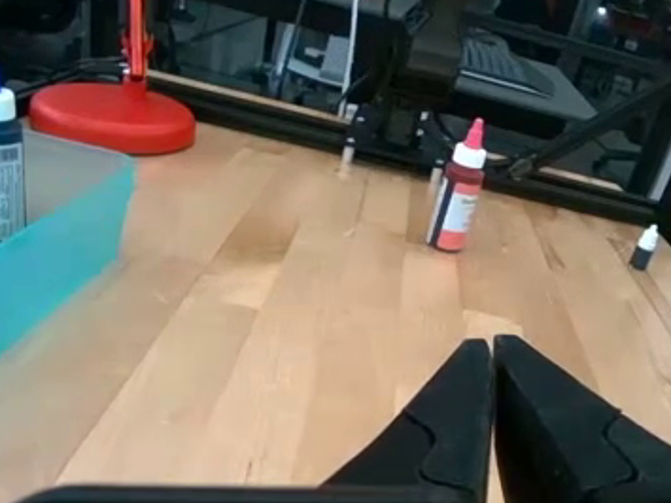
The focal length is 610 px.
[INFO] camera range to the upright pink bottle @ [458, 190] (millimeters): 524
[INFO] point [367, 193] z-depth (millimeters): 642
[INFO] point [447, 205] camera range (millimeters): 535
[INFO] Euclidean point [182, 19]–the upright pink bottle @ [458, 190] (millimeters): 824
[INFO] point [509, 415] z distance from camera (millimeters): 83
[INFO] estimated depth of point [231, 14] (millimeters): 1158
